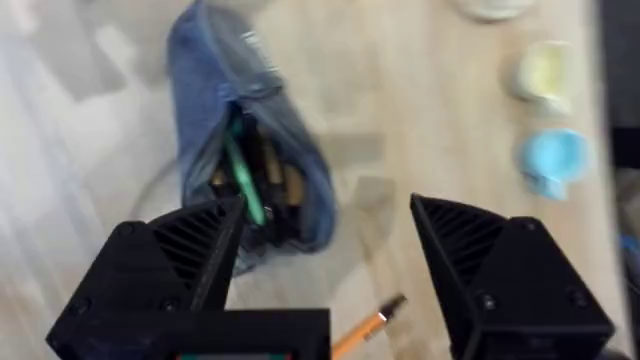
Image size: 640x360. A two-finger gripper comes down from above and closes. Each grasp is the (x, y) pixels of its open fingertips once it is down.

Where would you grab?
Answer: [[523, 40], [530, 118]]

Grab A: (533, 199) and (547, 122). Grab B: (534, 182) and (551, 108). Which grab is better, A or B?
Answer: A

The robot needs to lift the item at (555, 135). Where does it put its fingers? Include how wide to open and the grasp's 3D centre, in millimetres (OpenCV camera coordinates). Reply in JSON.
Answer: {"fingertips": [[531, 200], [547, 122]], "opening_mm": 90, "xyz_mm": [245, -15, 416]}

